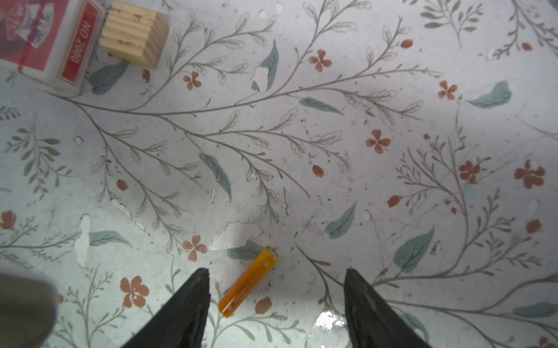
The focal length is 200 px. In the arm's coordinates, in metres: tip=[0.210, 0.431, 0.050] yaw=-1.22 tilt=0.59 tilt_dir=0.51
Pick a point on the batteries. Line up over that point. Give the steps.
Batteries: pixel (247, 282)
Where the gripper would land: (278, 262)
Gap right in the picture: about -0.018 m
Gap up in the picture: about -0.008 m
Picture right, in the arm's axes = (cos(yaw), sin(yaw)) = (cos(-1.22), sin(-1.22)) = (0.344, -0.939)
Picture up, in the arm's axes = (-sin(yaw), cos(yaw)) = (0.939, 0.344)
Move = gap right * picture right + gap up * picture up = -0.018 * (0.344, -0.939) + (-0.008) * (0.939, 0.344) = (-0.014, 0.014) m
Target = tip + move = (0.210, 0.431) + (-0.014, 0.014) = (0.196, 0.445) m
Length of the move = sqrt((-0.014)^2 + 0.014^2) = 0.01980 m
Already lined up (within 0.02 m)? 0.01980 < 0.02, so yes
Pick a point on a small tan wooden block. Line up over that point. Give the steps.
Small tan wooden block: pixel (133, 33)
Where the gripper would land: (278, 262)
Gap right in the picture: about -0.089 m
Gap up in the picture: about 0.132 m
Picture right, in the arm's axes = (cos(yaw), sin(yaw)) = (cos(-1.22), sin(-1.22)) = (0.344, -0.939)
Picture up, in the arm's axes = (-sin(yaw), cos(yaw)) = (0.939, 0.344)
Move = gap right * picture right + gap up * picture up = -0.089 * (0.344, -0.939) + 0.132 * (0.939, 0.344) = (0.093, 0.129) m
Target = tip + move = (0.210, 0.431) + (0.093, 0.129) = (0.303, 0.560) m
Length of the move = sqrt(0.093^2 + 0.129^2) = 0.159 m
Already lined up (within 0.02 m)? 0.159 >= 0.02, so no
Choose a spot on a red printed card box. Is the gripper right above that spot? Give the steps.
Red printed card box: pixel (45, 39)
Where the gripper would land: (278, 262)
Gap right in the picture: about -0.139 m
Gap up in the picture: about 0.126 m
Picture right, in the arm's axes = (cos(yaw), sin(yaw)) = (cos(-1.22), sin(-1.22)) = (0.344, -0.939)
Picture up, in the arm's axes = (-sin(yaw), cos(yaw)) = (0.939, 0.344)
Move = gap right * picture right + gap up * picture up = -0.139 * (0.344, -0.939) + 0.126 * (0.939, 0.344) = (0.070, 0.174) m
Target = tip + move = (0.210, 0.431) + (0.070, 0.174) = (0.280, 0.605) m
Length of the move = sqrt(0.070^2 + 0.174^2) = 0.188 m
Lined up (within 0.02 m)? 0.188 >= 0.02, so no
